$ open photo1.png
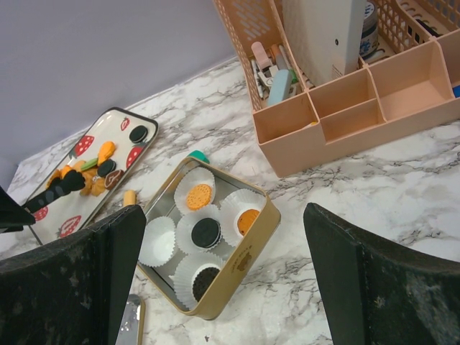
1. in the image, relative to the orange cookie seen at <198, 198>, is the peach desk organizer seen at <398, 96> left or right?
right
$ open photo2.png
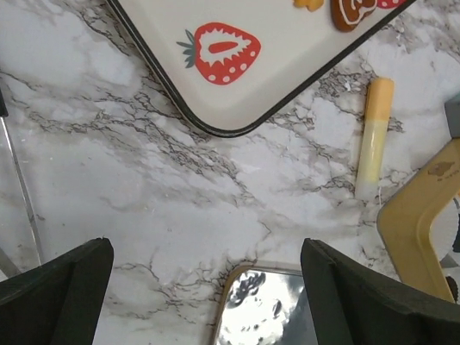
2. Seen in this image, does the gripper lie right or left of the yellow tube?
left
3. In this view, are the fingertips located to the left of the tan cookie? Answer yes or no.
yes
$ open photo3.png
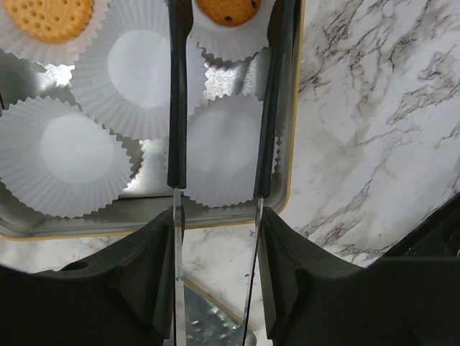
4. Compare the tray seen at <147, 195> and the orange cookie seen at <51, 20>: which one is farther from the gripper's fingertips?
the orange cookie
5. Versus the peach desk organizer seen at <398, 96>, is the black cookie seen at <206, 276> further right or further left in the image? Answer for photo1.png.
left
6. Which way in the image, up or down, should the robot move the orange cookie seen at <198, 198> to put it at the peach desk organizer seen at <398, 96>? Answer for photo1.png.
up
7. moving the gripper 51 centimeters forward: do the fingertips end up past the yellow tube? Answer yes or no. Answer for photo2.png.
yes
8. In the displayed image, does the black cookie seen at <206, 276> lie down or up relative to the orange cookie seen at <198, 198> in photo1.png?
down
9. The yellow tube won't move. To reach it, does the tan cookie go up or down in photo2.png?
down
